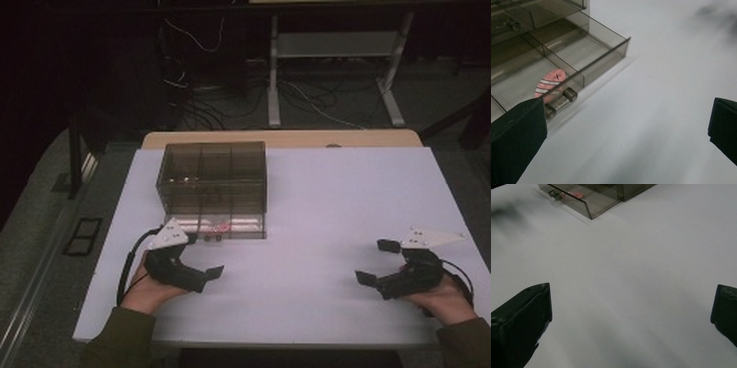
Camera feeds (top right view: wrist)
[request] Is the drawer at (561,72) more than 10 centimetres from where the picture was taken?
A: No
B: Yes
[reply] B
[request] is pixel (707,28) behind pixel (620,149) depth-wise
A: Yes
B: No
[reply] A
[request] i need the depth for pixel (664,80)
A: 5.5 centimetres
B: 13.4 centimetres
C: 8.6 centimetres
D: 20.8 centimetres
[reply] D
